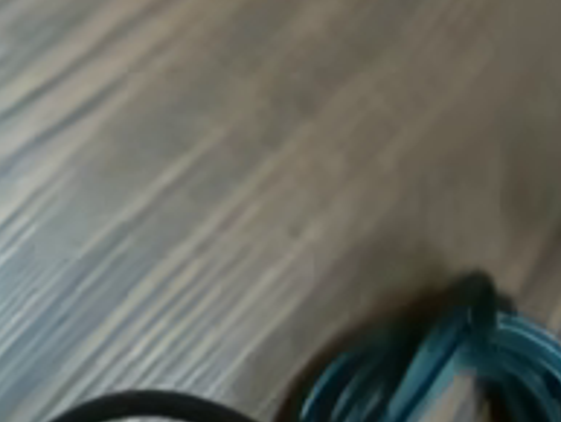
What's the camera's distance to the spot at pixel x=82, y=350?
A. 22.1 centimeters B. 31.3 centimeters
A
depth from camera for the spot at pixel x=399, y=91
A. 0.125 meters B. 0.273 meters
B
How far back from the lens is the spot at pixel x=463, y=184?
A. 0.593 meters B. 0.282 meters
B
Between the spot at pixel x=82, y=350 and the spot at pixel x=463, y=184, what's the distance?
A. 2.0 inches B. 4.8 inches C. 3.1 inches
B
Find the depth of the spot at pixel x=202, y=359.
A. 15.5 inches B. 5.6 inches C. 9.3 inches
C
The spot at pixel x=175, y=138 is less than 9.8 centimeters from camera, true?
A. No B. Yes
A
